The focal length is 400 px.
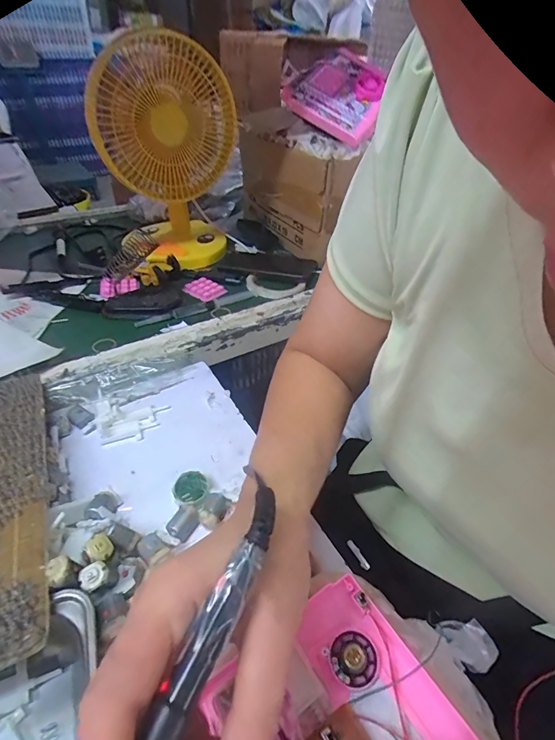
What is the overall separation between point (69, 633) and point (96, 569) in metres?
0.05

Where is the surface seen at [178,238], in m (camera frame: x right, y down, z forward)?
(-0.195, -0.259, 0.784)

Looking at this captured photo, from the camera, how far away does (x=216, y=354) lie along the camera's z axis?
0.56 meters

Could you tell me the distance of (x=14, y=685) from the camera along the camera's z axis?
10.08 inches

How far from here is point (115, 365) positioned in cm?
49.5

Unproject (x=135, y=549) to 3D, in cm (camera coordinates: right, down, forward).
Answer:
(-11.5, 14.4, 32.2)

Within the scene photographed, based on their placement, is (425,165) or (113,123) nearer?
(425,165)

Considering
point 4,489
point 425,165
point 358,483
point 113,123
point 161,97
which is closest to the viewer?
point 425,165

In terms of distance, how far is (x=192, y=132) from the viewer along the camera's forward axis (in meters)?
0.60

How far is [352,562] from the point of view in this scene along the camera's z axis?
1.319 feet

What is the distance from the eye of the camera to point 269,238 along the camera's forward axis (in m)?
0.79

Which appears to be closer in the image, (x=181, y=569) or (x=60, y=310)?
(x=181, y=569)

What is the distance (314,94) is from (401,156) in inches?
19.22

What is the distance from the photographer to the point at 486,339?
0.22 metres

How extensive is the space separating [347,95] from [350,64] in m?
0.07

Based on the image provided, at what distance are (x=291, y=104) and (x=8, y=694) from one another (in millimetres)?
744

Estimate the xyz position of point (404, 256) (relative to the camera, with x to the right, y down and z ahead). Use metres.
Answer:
(0.084, -0.075, 0.261)

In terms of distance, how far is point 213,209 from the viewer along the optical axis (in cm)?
86.8

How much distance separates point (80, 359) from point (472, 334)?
0.45 meters

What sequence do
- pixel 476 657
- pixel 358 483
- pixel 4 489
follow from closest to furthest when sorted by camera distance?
pixel 476 657 < pixel 4 489 < pixel 358 483

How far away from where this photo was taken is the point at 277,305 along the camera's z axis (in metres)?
0.61

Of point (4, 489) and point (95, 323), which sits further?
point (95, 323)

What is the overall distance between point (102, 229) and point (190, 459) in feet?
2.14
